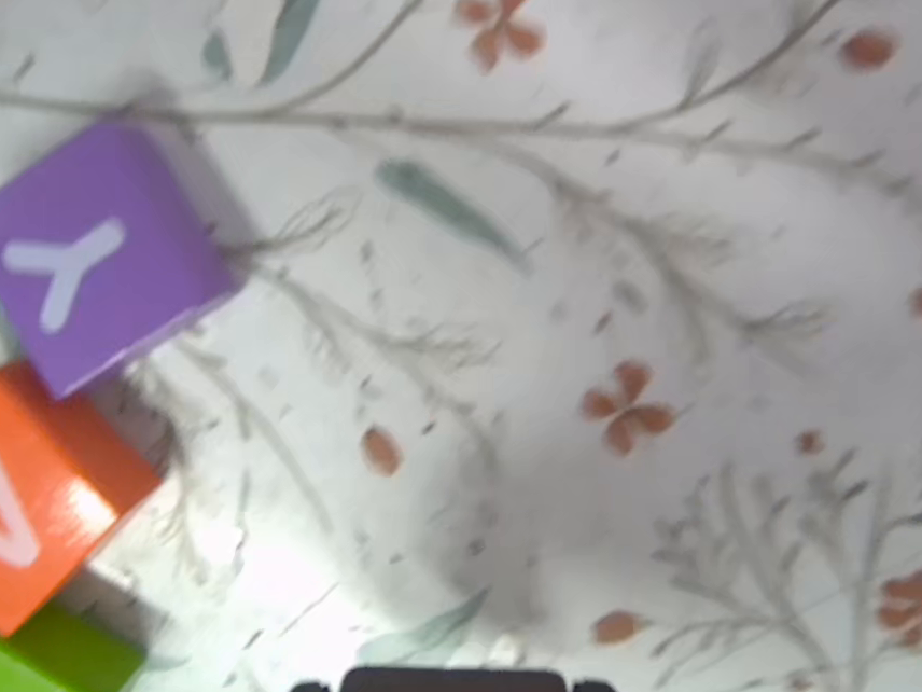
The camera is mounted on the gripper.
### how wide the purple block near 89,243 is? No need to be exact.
The purple block near 89,243: about 3 centimeters.

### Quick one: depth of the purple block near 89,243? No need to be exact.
11 centimeters.

